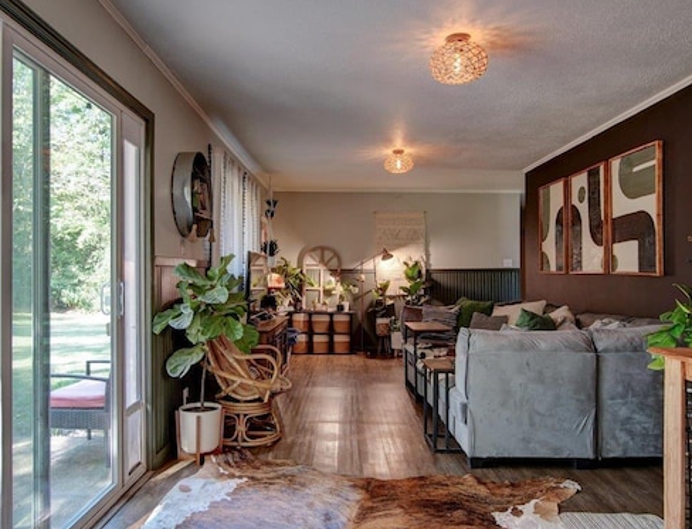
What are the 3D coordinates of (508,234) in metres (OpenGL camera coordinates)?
(2.81, 0.51, -8.57)

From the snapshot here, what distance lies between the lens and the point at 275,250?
7.67 meters

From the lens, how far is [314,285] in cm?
812

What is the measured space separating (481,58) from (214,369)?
8.61 feet

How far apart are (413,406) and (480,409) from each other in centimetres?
156

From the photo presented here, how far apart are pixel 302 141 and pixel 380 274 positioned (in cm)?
358

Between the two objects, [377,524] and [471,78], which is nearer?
[377,524]

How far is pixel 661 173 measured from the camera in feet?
13.0

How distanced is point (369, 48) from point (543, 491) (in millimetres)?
2796

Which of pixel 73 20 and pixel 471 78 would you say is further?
pixel 471 78

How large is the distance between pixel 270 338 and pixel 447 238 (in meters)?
4.54

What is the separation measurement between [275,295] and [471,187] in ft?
12.4

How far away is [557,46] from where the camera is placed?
3.02m

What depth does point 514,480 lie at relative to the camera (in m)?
3.00

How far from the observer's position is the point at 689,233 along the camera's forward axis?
3663mm

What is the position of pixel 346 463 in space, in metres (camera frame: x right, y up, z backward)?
(0.00, -1.31, -3.20)

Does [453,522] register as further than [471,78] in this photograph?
No

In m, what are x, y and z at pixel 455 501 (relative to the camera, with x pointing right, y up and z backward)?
(0.59, -1.28, -2.64)

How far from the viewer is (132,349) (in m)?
2.91

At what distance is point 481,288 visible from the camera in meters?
8.44

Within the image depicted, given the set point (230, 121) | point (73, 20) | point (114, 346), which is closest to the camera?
point (73, 20)

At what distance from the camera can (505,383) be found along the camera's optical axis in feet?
10.4

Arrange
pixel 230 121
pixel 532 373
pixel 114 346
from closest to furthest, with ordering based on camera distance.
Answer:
pixel 114 346
pixel 532 373
pixel 230 121
